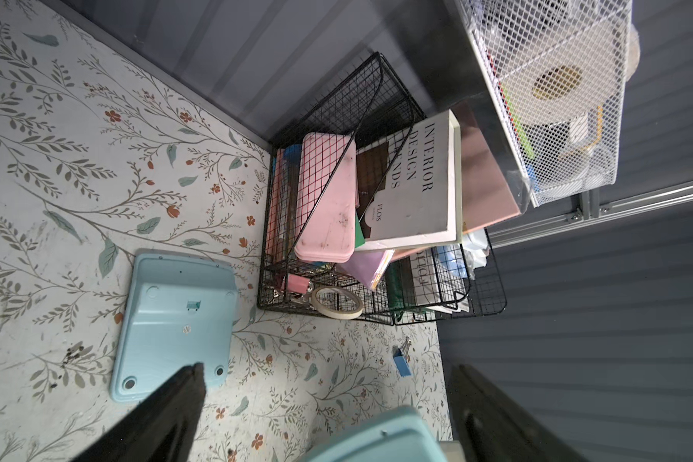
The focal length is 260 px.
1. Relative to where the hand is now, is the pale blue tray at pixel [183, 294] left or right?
Left
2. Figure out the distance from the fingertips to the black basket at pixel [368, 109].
17.3 in
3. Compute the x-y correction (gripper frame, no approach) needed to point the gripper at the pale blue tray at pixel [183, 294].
Left: 6.3 in / down: 4.2 in
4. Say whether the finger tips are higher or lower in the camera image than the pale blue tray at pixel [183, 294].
Lower
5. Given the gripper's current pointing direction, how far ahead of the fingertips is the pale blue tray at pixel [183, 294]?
6.7 in
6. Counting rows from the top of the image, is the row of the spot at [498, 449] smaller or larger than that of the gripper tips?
Larger
